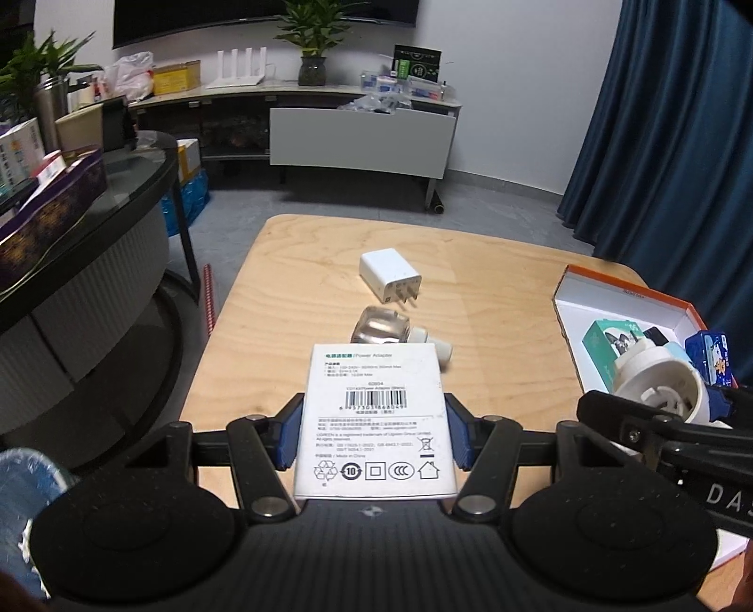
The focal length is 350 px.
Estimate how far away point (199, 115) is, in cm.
99.5
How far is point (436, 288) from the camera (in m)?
0.347
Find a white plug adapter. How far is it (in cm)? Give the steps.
Position in the image: (388, 275)
Opposite edges: (371, 251), (408, 298)
Span in pixels = √((408 - 371)² + (298 - 251)²) = 60 px
Real span ≈ 5.7 cm
Depth = focal length · real span / span in pixels = 350 · 5.7 / 60 = 33.2 cm
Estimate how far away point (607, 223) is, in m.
1.220
